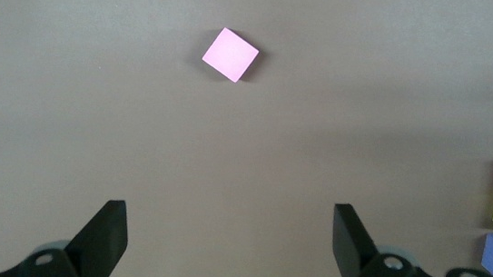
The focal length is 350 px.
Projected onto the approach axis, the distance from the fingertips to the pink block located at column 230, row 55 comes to three hundred seventy-five millimetres.
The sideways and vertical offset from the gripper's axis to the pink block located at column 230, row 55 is twenty-four millimetres to the left and eighty millimetres up.
